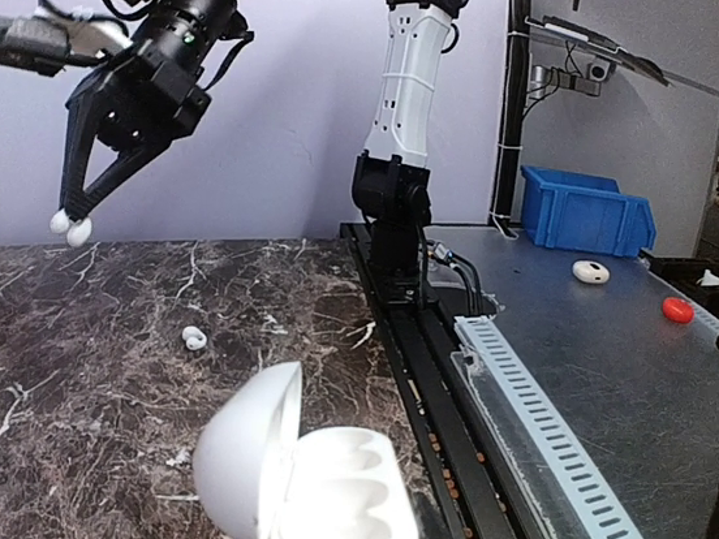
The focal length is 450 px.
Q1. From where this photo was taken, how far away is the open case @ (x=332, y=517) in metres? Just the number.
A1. 0.063

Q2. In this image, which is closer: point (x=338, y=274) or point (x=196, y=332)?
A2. point (x=196, y=332)

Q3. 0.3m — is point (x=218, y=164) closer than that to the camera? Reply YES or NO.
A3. NO

